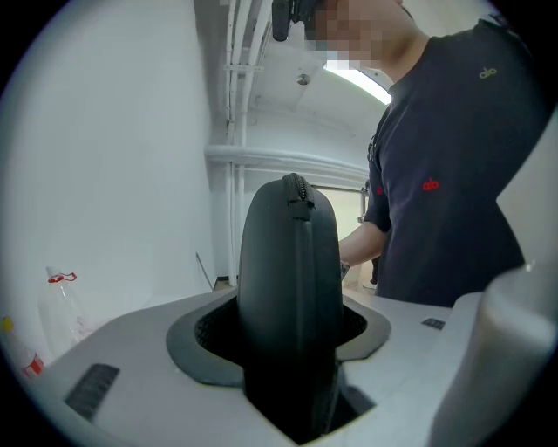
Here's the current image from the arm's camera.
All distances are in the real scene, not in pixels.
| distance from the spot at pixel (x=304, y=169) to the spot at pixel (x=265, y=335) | 2.72 meters |
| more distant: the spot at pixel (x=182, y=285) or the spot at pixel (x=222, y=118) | the spot at pixel (x=222, y=118) |
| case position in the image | (x=290, y=280) |
